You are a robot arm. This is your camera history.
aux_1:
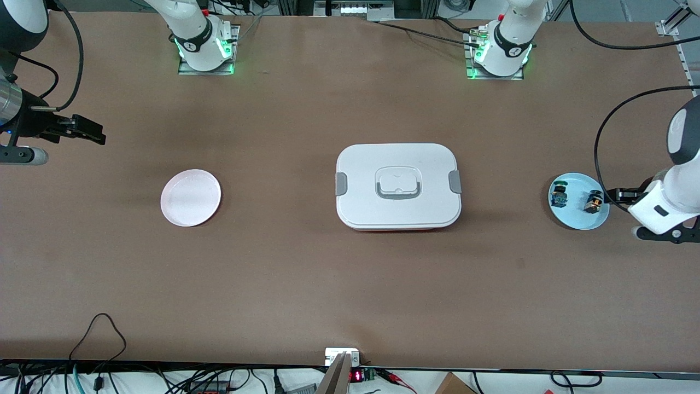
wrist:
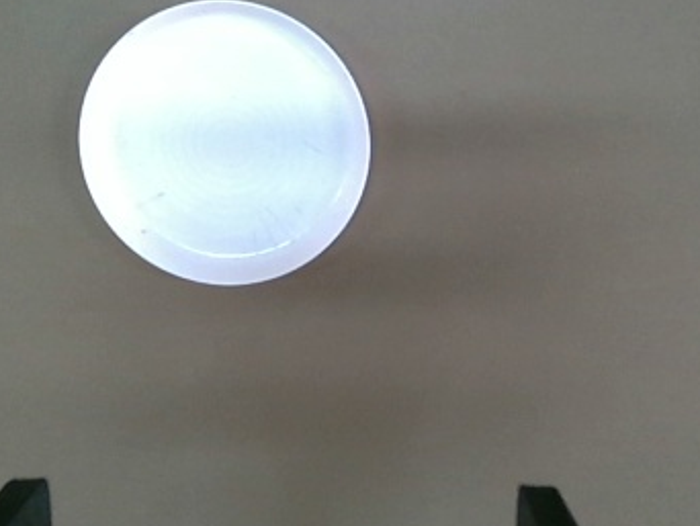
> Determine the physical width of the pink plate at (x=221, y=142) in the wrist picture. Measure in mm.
Approx. 187 millimetres.
